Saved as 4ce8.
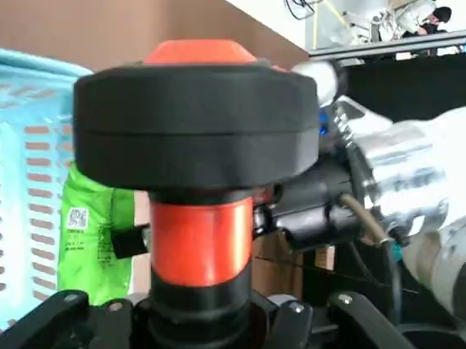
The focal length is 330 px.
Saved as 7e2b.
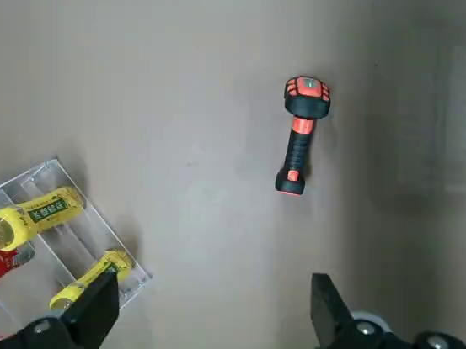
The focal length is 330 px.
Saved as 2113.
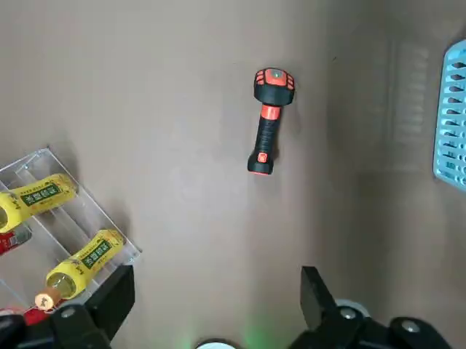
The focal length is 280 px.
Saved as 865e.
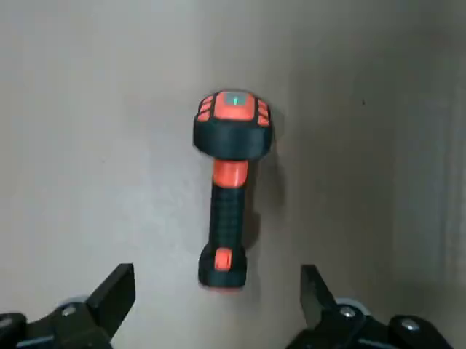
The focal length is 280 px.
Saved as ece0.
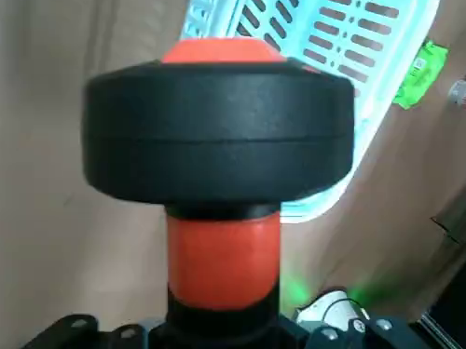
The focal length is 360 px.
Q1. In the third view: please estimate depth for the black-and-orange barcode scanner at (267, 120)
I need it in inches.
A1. Approximately 19.3in.

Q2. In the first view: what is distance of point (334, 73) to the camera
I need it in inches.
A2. Point (334, 73) sits about 12.6in away.

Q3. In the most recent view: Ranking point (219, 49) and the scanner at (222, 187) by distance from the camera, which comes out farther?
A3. Point (219, 49), it's more distant.

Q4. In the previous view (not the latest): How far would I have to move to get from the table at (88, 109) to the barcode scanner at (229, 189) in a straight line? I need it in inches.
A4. Looks like 7.5in.

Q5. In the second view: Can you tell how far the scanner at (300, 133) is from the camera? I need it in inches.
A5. The camera is 20.0in from the scanner at (300, 133).

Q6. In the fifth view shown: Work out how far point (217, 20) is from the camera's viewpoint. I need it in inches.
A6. Somewhere near 11.3in.

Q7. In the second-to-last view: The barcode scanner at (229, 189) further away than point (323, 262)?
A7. No

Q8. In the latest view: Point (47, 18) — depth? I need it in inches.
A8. It's 15.7in away.

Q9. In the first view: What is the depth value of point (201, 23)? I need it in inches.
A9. That's 27.9in.

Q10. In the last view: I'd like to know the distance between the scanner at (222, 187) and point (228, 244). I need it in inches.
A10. Somewhere around 0.9in.

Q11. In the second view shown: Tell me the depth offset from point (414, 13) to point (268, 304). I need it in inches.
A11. Close to 4.7in.

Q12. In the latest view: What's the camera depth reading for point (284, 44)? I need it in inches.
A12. Maybe 20.6in.

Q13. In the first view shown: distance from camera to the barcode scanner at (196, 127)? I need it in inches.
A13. Depth: 2.9in.

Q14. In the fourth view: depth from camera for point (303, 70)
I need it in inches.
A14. It's 12.1in away.

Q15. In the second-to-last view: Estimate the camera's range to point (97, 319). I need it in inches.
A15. It's roughly 4.3in from the lens.

